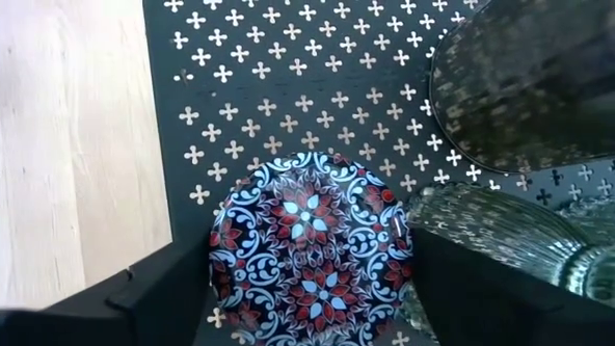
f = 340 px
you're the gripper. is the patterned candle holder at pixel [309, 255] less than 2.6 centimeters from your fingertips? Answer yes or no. yes
